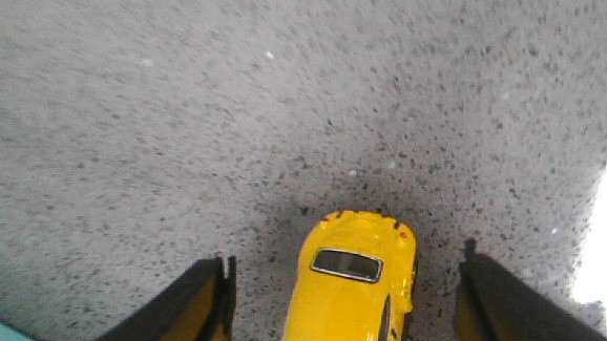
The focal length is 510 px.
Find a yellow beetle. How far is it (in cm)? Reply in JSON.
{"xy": [351, 303], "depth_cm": 17.4}
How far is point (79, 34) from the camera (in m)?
0.288
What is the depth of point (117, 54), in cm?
27.8
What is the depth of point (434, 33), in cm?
22.8
